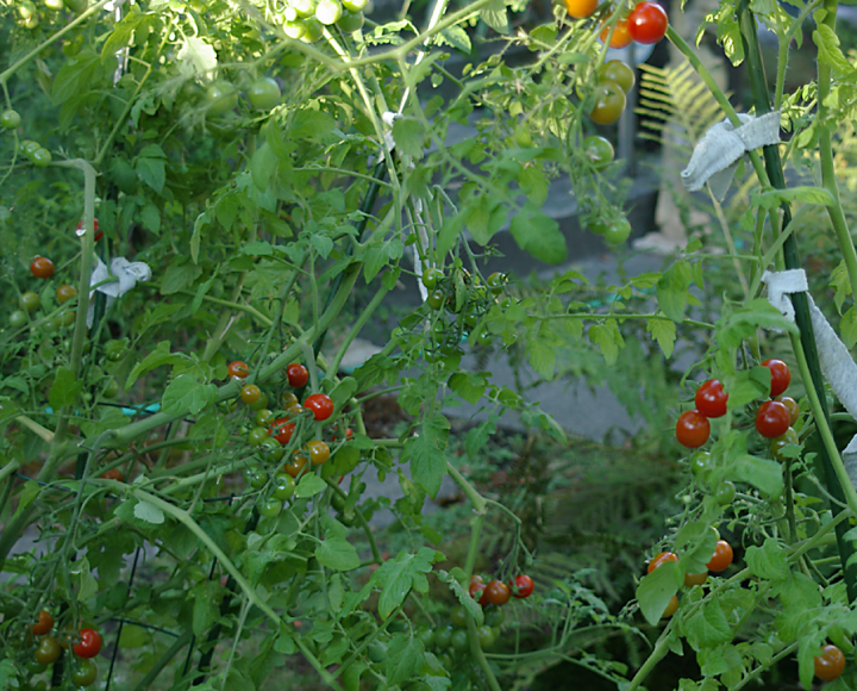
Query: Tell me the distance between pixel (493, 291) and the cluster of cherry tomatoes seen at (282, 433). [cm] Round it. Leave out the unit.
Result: 23
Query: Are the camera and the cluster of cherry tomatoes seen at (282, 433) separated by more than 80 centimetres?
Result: yes
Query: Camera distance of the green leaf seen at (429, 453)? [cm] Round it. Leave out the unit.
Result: 99
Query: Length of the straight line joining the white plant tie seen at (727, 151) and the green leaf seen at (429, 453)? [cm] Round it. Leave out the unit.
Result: 35
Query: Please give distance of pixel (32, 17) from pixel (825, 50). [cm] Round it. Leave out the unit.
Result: 76
